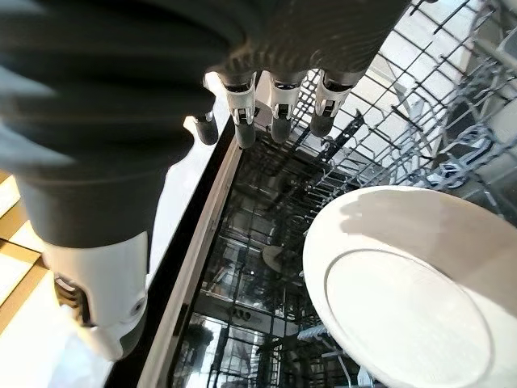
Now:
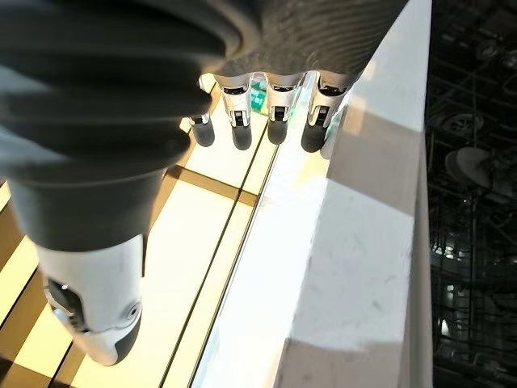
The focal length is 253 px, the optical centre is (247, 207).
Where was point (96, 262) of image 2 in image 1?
on the gripper
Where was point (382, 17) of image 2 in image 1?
on the gripper
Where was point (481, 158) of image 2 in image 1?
[278, 252]
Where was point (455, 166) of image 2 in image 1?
[261, 258]
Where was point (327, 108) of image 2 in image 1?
on the gripper
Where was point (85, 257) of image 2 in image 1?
on the gripper
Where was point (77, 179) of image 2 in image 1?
on the gripper
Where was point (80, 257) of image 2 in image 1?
on the gripper
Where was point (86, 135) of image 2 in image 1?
on the gripper
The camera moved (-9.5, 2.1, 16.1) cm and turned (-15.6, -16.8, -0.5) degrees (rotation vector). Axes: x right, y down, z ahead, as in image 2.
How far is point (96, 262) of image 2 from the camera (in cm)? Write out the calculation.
Same point in image 1: it moves with the camera, so can't triangulate
Depth ≈ 6.5 cm
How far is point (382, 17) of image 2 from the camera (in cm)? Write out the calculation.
Same point in image 1: it moves with the camera, so can't triangulate
Depth ≈ 6.8 cm
